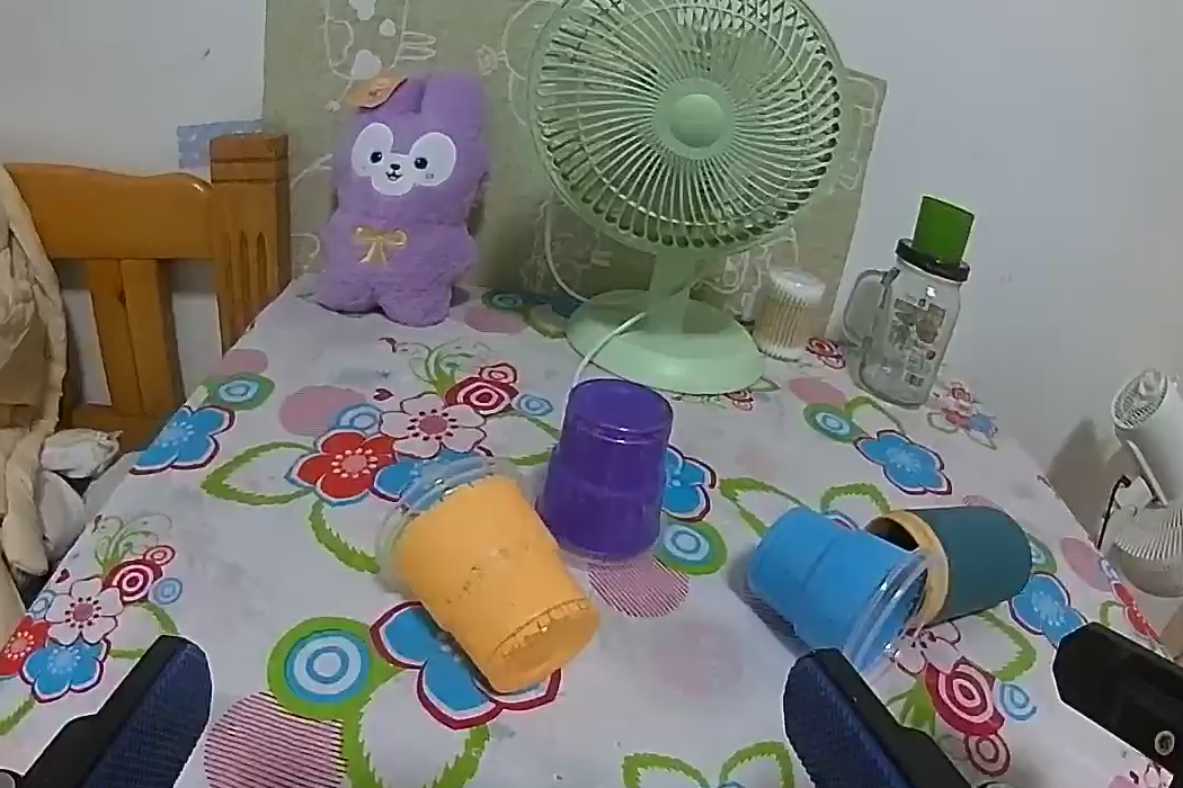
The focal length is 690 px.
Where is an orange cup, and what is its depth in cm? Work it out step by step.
Pixel: (491, 584)
Endpoints: (435, 621), (542, 523)
Apparent size = sqrt((542 - 435)**2 + (621 - 523)**2) = 145 px
Actual size ~ 6.0 cm
Depth = focal length * actual size / apparent size = 690 * 6.0 / 145 = 28.6 cm
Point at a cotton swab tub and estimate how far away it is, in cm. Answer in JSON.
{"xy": [792, 312], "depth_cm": 59.3}
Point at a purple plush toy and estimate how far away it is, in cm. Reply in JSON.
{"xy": [401, 199], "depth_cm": 54.3}
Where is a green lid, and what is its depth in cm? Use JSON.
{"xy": [943, 229], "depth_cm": 48.6}
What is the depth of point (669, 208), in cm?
43.2
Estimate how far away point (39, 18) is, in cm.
52.2
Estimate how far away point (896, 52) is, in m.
0.516
